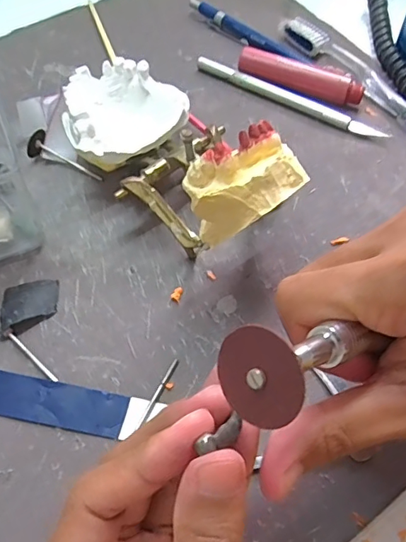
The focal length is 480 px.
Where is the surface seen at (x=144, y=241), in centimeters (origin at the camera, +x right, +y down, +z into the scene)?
(-3.3, -1.6, 28.0)

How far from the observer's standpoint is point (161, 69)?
35.8cm

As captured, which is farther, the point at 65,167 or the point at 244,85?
the point at 244,85

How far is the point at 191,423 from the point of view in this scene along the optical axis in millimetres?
136

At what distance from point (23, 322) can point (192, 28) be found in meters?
0.26

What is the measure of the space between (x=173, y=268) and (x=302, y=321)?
0.420 ft

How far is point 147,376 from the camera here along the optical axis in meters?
0.23

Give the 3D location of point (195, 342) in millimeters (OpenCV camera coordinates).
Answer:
(-4, 37, 245)

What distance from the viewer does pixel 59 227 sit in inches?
11.20

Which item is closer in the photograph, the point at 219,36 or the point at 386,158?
the point at 386,158

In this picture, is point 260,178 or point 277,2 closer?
point 260,178

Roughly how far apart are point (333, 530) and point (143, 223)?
0.19 meters

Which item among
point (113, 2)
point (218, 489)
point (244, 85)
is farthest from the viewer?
point (113, 2)

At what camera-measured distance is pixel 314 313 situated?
5.85 inches

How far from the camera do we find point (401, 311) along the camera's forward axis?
0.13m

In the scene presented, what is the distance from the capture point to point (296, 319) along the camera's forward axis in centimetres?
15.4

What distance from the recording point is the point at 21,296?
256 millimetres

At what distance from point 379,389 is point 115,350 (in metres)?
0.14

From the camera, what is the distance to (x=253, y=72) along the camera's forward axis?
1.136 feet

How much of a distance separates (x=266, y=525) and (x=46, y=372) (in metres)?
0.13

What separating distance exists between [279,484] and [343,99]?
276 mm

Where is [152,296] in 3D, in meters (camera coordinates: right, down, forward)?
(-0.027, 0.014, 0.260)

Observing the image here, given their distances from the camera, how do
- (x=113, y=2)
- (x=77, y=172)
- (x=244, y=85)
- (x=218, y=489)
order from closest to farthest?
(x=218, y=489), (x=77, y=172), (x=244, y=85), (x=113, y=2)
